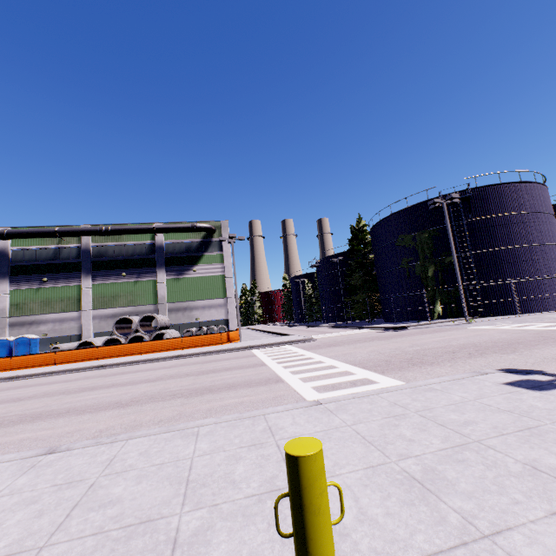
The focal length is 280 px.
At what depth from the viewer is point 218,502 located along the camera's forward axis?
302cm

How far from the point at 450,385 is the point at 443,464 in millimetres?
3521

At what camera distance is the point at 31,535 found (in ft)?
9.23

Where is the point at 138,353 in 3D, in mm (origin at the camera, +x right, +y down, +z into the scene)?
(-11716, 6314, 23359)

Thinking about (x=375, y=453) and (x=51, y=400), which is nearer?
(x=375, y=453)

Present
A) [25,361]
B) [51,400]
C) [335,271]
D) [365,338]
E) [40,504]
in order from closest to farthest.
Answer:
1. [40,504]
2. [51,400]
3. [365,338]
4. [25,361]
5. [335,271]

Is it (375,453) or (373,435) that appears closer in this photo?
(375,453)

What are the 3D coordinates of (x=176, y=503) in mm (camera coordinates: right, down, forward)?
(-1121, 2496, 3078)

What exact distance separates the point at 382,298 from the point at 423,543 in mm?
34971

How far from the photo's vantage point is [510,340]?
12781mm

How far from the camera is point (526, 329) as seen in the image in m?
15.6

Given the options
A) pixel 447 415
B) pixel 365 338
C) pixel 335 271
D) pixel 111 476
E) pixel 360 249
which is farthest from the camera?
pixel 335 271

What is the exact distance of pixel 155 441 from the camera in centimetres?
485

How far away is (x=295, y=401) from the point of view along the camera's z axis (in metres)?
7.10

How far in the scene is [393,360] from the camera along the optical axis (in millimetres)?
10906

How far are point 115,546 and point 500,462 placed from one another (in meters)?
4.10

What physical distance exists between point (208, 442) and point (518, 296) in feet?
99.4

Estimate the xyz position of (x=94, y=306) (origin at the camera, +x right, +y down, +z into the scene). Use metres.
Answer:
(-20.87, 3.21, 31.58)

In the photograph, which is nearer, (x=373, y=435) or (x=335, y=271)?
(x=373, y=435)

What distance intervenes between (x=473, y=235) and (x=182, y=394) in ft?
93.9

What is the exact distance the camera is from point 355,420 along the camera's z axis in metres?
4.81

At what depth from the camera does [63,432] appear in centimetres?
669

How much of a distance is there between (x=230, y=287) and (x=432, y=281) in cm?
2246
